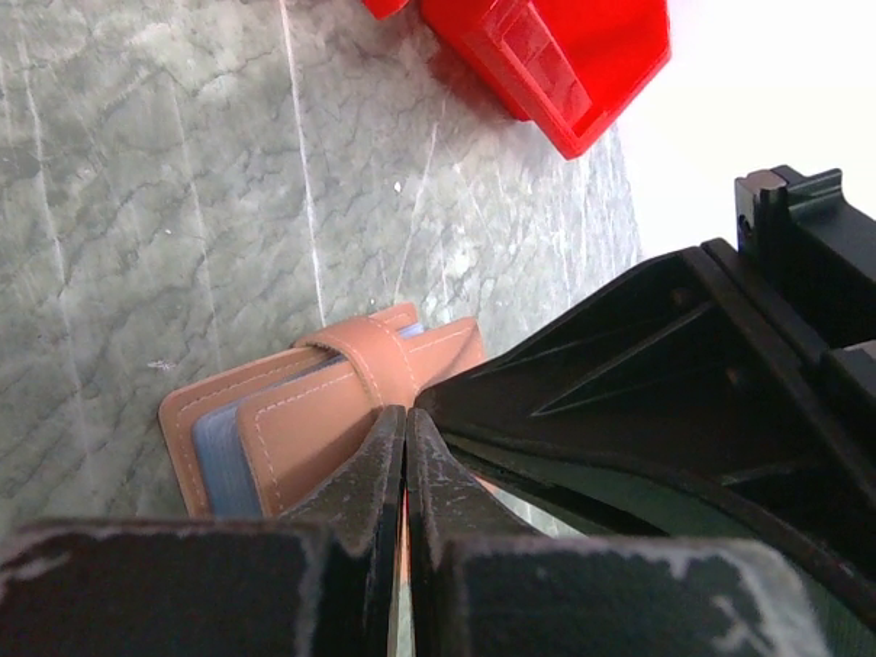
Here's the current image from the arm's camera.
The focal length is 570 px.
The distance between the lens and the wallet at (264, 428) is 12.1 cm.
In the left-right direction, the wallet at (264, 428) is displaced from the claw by 3.2 cm left.
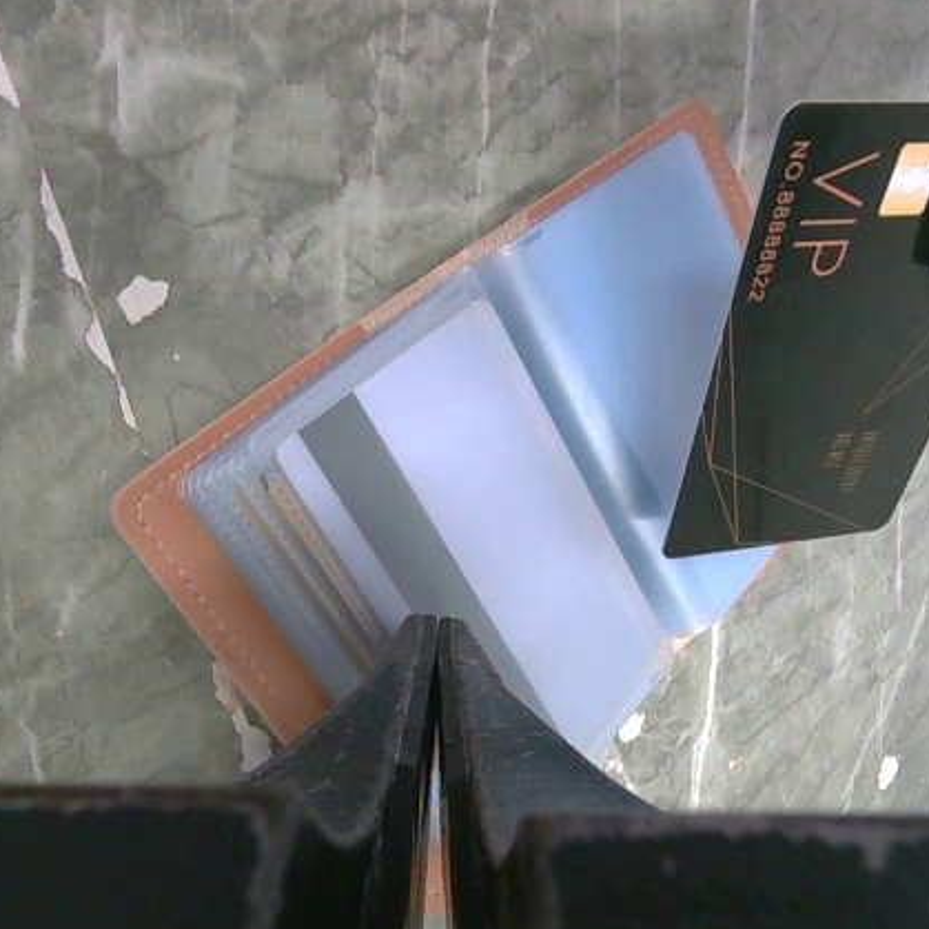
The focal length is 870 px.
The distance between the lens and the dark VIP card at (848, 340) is 14.9 cm.
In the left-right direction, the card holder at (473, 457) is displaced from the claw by 0.4 cm right.
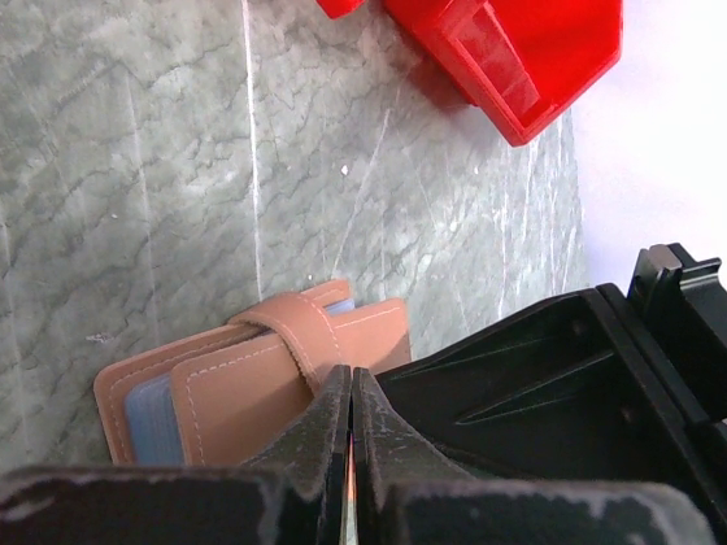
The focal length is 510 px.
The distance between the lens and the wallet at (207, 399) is 12.1 cm.
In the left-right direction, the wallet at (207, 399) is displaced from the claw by 3.7 cm left.
